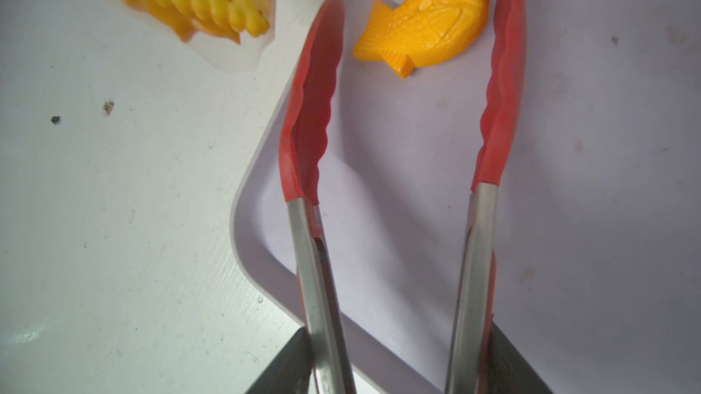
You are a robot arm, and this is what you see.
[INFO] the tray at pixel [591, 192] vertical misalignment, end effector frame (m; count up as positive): 0.036
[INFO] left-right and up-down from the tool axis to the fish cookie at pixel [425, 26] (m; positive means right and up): 0.019, 0.097
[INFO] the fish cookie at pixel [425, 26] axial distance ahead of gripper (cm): 7.5
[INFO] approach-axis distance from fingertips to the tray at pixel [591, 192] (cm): 4.1
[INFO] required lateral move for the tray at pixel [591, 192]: right
